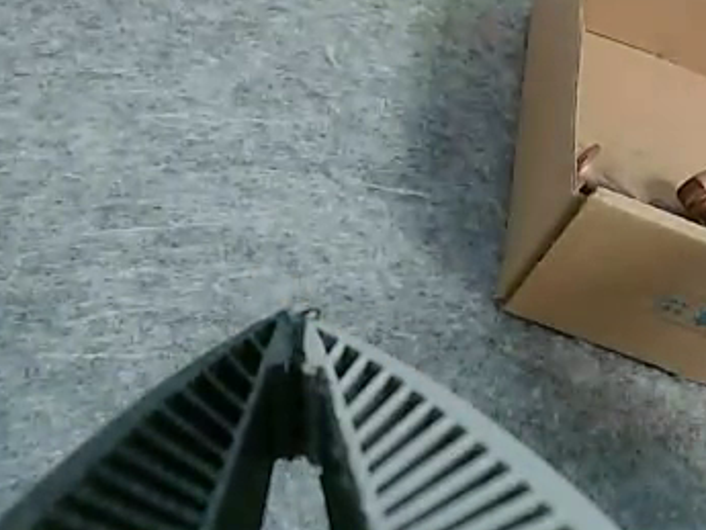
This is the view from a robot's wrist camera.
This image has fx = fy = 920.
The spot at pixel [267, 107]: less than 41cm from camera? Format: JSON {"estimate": true}
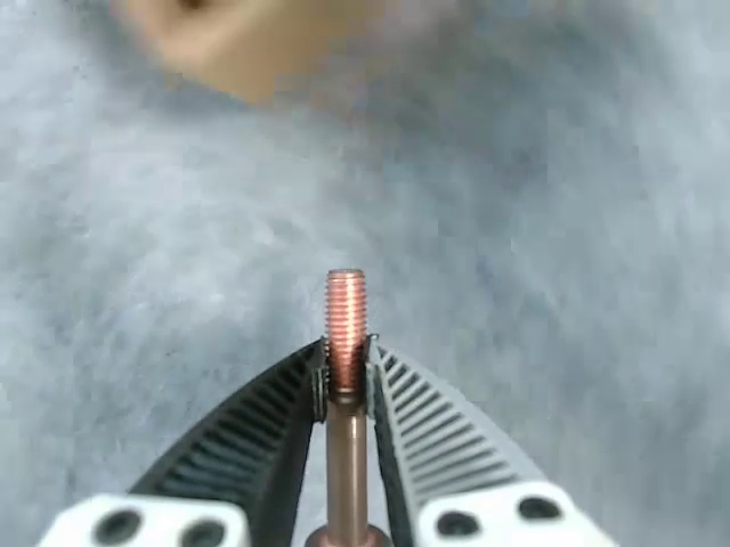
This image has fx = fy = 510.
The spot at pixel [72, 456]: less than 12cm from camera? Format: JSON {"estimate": false}
